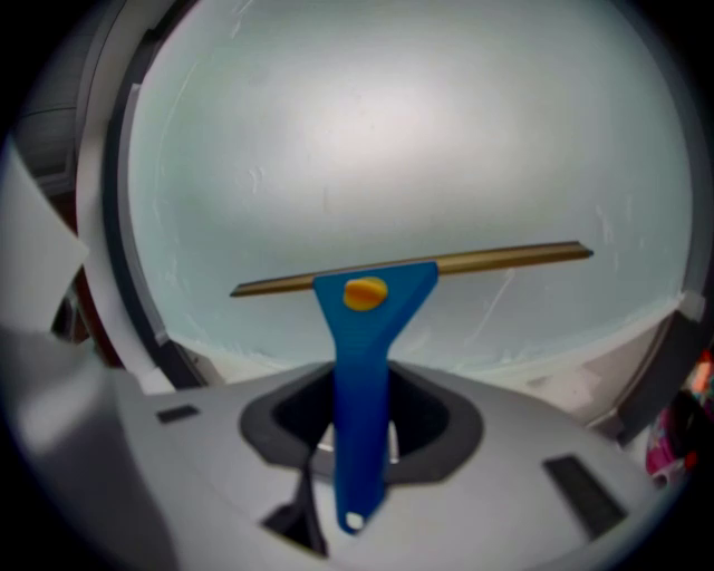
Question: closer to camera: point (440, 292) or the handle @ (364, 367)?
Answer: The handle @ (364, 367)

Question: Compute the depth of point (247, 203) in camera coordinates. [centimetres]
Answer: Around 14.0 cm

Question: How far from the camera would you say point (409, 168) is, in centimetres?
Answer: Around 10.0 cm

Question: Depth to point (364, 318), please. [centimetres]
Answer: Around 10.4 cm

